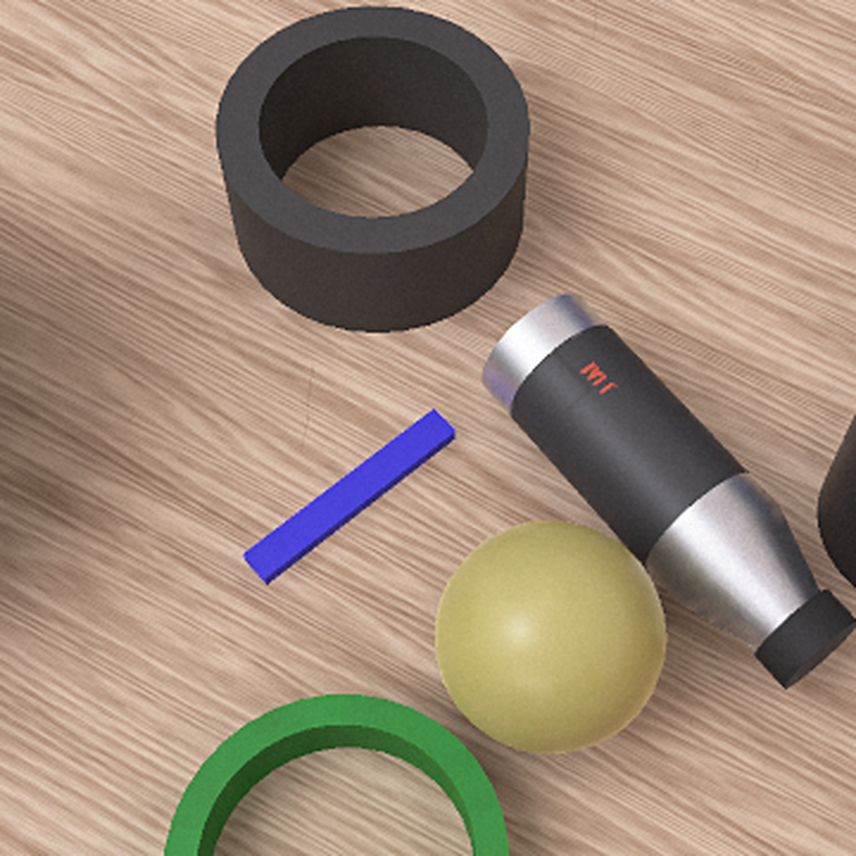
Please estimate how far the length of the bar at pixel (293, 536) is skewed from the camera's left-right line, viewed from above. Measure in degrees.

approx. 41°

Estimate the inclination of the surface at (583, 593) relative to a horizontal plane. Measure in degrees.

approx. 12°

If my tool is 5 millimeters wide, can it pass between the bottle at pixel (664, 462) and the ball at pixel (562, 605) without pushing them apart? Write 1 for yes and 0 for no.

1

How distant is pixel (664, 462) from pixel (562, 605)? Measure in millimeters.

approx. 68 millimeters

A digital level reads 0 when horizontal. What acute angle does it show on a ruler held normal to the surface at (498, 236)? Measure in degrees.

approx. 0°

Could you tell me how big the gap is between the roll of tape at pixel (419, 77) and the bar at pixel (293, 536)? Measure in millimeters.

approx. 35 millimeters

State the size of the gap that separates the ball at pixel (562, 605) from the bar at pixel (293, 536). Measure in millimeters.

approx. 51 millimeters

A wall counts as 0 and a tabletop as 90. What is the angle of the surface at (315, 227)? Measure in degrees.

approx. 90°

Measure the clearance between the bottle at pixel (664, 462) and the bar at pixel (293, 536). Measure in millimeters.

approx. 17 millimeters

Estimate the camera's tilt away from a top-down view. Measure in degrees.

approx. 28°

